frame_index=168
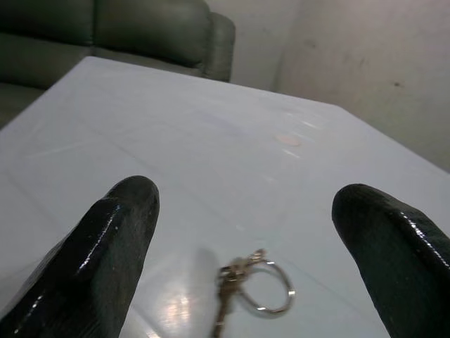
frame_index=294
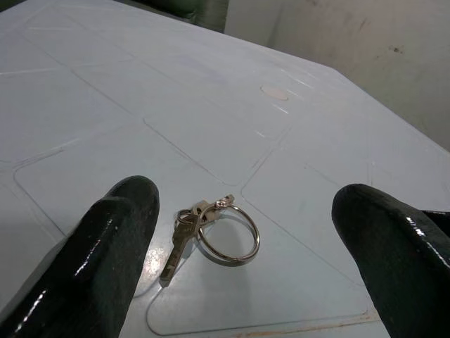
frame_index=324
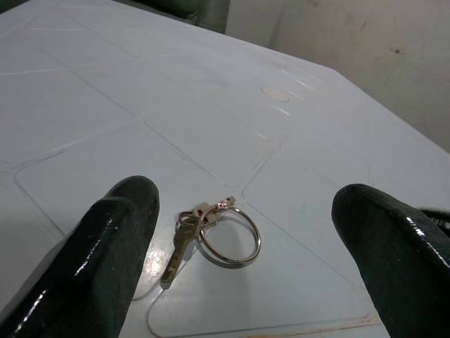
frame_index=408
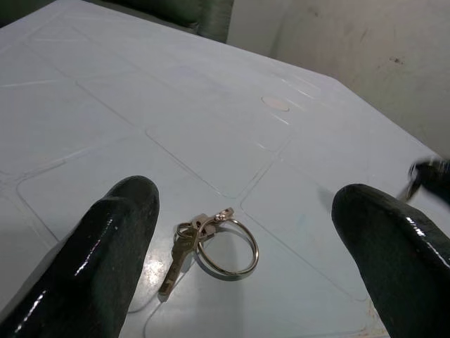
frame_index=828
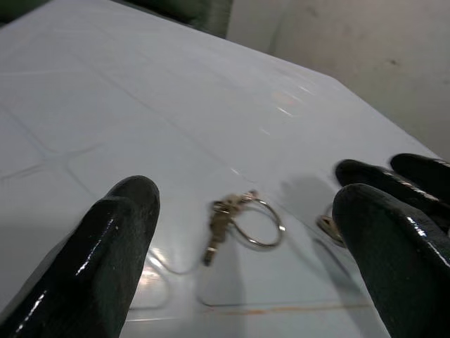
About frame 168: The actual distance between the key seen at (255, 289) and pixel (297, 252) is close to 61 millimetres.
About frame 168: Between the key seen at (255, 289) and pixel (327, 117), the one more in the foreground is the key seen at (255, 289).
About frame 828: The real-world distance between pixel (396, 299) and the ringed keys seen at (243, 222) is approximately 117 millimetres.
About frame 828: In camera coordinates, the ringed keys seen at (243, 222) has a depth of 183 millimetres.
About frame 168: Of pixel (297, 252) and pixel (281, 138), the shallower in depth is pixel (297, 252).
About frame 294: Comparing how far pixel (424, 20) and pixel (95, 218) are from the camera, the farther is pixel (424, 20).
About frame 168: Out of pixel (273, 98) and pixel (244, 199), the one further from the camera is pixel (273, 98).
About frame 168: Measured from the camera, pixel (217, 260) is 207 millimetres away.
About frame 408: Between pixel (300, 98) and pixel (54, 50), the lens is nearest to pixel (54, 50).
